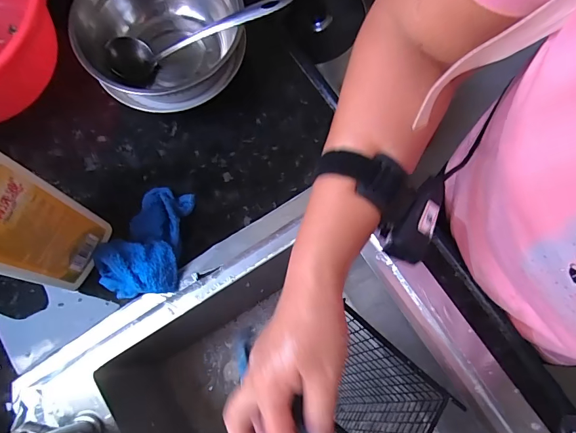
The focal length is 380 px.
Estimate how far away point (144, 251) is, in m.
0.435
